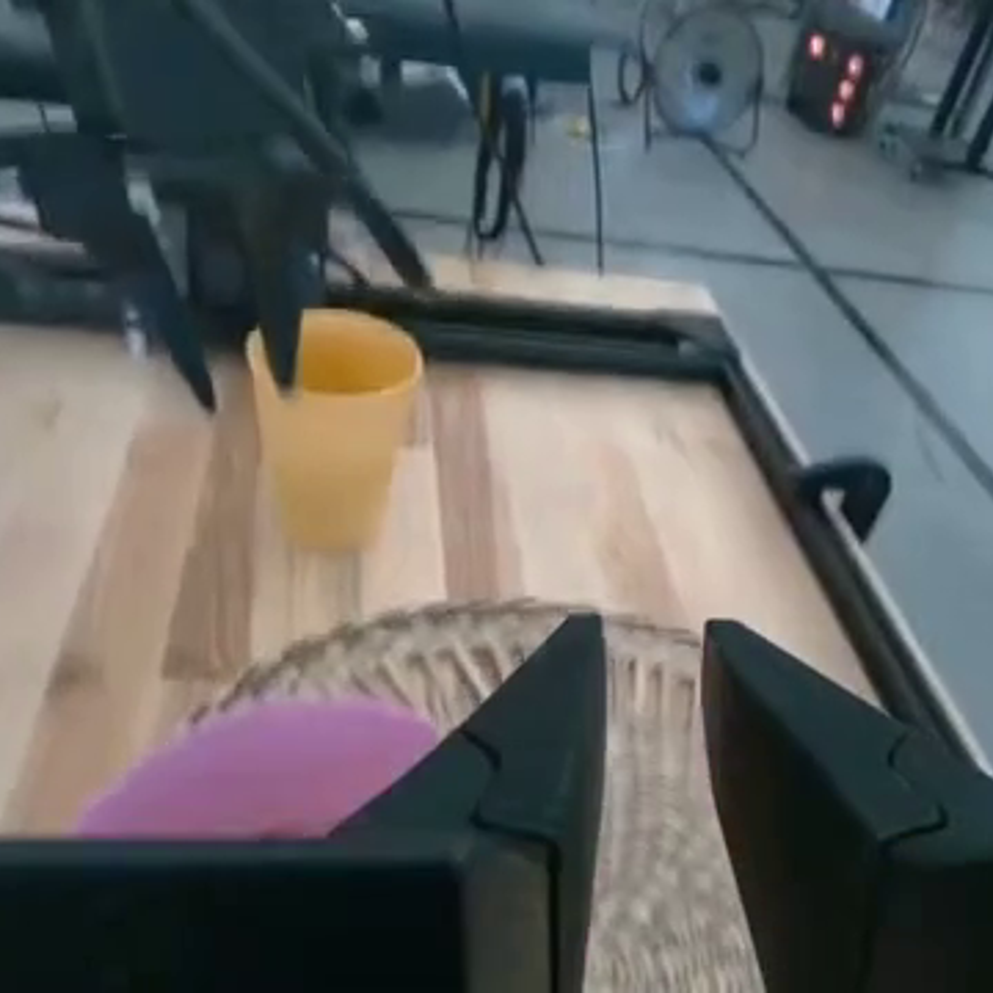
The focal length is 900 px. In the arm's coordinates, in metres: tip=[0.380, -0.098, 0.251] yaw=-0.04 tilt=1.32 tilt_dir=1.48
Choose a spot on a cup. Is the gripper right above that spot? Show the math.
Cup: at (332, 426)
Spot straight below the gripper: below the picture
Offset right in the picture ~ -0.090 m
Offset up in the picture ~ 0.281 m
Picture right, in the arm's axes = (cos(yaw), sin(yaw)) = (cos(-0.04), sin(-0.04)) = (0.999, -0.040)
Picture up, in the arm's axes = (-sin(yaw), cos(yaw)) = (0.040, 0.999)
Move = offset right * picture right + offset up * picture up = -0.090 * (0.999, -0.040) + 0.281 * (0.040, 0.999) = (-0.079, 0.284) m
Goal = tip + move = (0.380, -0.098) + (-0.079, 0.284) = (0.301, 0.186) m
Length of the move = sqrt((-0.079)**2 + 0.284**2) = 0.295 m
Lined up (within 0.02 m)? 0.295 >= 0.02, so no
